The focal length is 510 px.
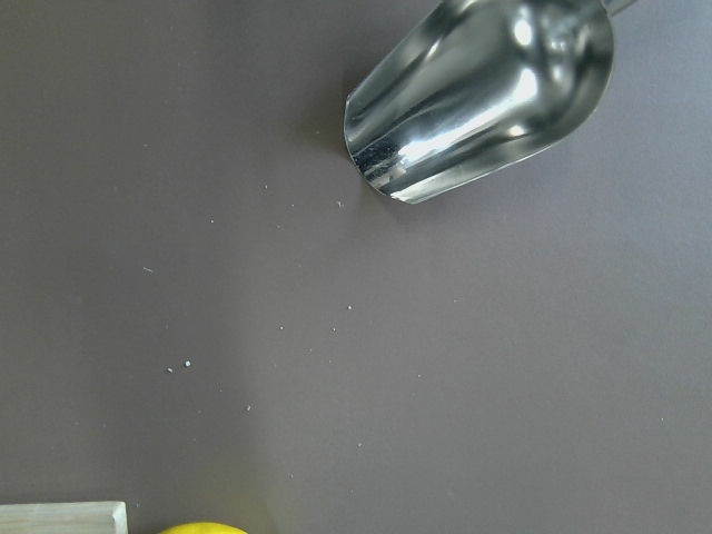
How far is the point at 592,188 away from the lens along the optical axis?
1.045ft

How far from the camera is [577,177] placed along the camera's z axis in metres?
0.317

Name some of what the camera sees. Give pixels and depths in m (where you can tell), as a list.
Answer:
- lemon (206, 528)
- metal scoop (490, 95): 0.280 m
- cutting board (61, 517): 0.305 m

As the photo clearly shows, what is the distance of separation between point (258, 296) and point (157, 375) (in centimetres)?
7.7

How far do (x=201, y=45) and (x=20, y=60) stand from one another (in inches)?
3.96

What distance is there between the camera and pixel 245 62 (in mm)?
296

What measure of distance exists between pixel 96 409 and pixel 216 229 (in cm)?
13.0

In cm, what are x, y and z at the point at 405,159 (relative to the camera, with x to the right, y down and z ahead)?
(2.7, -6.0, 29.0)

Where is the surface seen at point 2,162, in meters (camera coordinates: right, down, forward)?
(-0.201, -0.058, 0.290)

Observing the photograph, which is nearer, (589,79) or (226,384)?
(589,79)

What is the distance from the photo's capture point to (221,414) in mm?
314

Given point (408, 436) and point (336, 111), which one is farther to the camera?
point (408, 436)

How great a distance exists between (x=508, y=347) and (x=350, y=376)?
3.98 inches

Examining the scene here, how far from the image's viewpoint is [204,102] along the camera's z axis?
0.971 ft

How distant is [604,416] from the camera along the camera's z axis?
33.4cm

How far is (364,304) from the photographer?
314mm

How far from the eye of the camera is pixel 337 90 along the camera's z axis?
0.988 feet

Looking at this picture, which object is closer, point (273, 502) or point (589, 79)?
point (589, 79)
